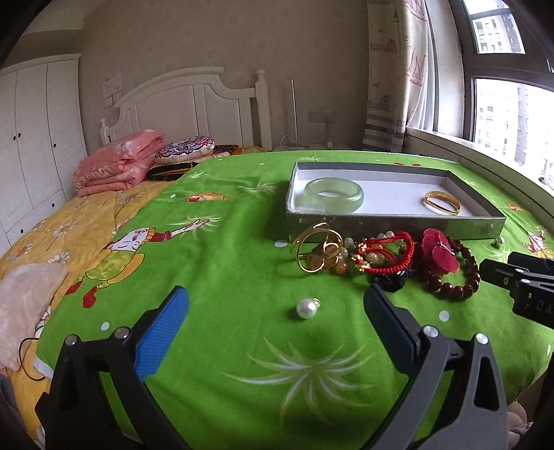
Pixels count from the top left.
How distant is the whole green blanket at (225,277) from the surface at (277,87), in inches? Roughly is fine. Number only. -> 56
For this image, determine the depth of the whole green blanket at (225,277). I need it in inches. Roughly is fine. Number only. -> 7
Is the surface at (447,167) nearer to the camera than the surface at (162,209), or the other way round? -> surface at (162,209)
